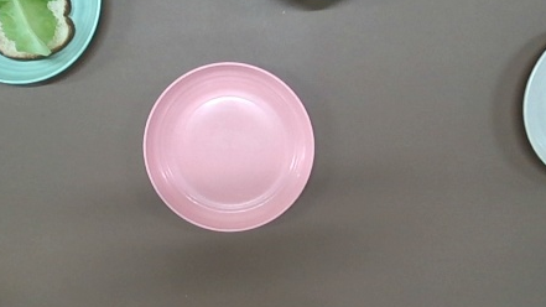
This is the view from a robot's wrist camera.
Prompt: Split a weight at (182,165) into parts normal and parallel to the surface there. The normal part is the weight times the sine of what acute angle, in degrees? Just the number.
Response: 75

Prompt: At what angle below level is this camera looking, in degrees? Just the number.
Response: 82

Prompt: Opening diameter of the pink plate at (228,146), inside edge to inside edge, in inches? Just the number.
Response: 7

